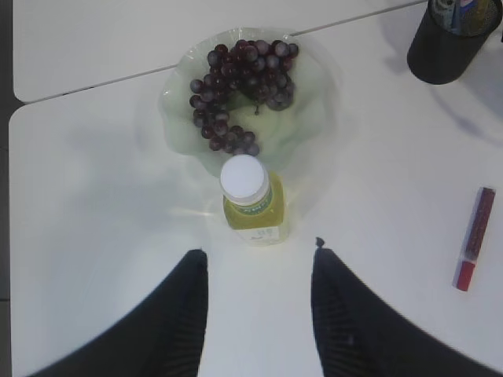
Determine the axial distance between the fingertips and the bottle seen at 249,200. 19.0 cm or so.
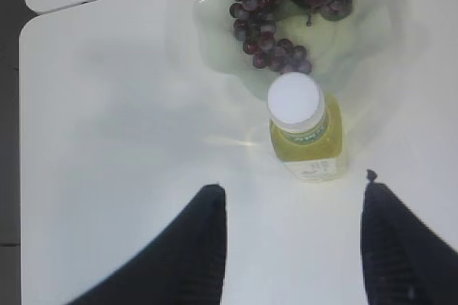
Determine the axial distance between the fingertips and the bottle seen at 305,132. 20.4 cm or so.
